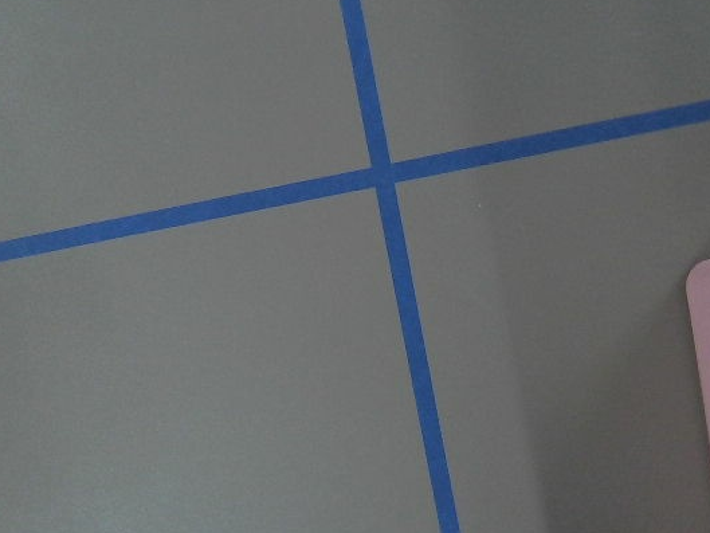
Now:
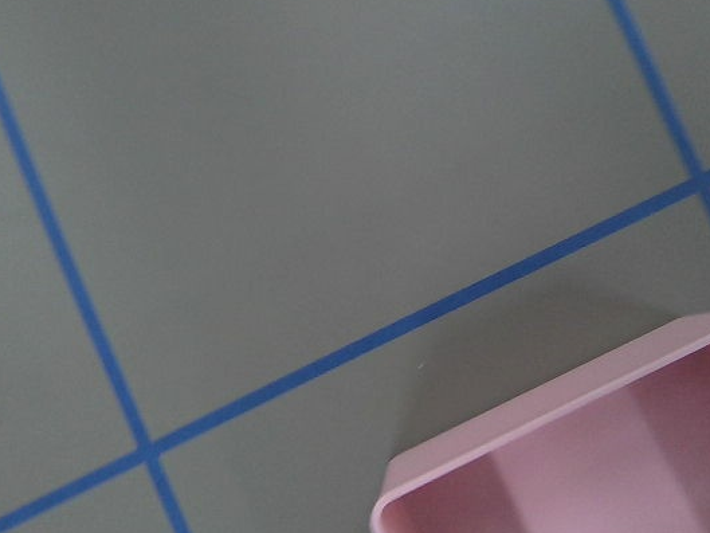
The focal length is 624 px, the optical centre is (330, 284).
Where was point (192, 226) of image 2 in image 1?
out of view
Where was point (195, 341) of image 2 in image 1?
[477, 48]
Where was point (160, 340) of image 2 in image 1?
[430, 35]
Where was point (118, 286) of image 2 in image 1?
out of view
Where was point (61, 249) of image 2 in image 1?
out of view
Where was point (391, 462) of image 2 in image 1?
[698, 267]
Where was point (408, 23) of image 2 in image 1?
out of view
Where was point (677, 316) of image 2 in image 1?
out of view
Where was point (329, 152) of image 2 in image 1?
out of view
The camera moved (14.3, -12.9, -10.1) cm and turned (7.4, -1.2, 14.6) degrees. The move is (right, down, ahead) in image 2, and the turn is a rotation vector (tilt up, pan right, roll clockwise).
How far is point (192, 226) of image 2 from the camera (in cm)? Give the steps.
In image 1: out of view, so can't triangulate
Estimated depth ≈ 42.2 cm
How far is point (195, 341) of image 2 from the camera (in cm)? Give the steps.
In image 1: (477, 48)
Lens distortion: small
With the camera's turn undone = (477, 48) rotated by (-7.4, 1.2, -14.6) degrees = (432, 105)
Disparity in x = 432 - 195 = 237 px
Pixels from centre = 432 - 330 = 102 px
Depth = (focal length * move right - pixels from centre * move ahead) / disparity = (624 * 14.3 - 102 * (-10.1)) / 237 = (8923.2 - (-1030.2)) / 237 = 9953.4 / 237 = 42.0 cm
